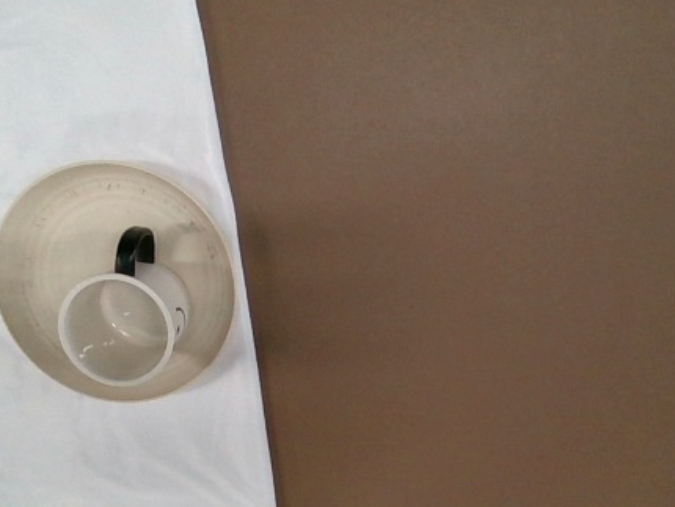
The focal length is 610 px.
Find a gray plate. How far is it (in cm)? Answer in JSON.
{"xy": [38, 242], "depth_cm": 56.2}
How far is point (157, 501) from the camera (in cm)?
64.7
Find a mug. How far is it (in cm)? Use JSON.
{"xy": [116, 331], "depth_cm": 58.1}
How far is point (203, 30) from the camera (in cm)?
51.9
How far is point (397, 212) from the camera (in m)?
0.560
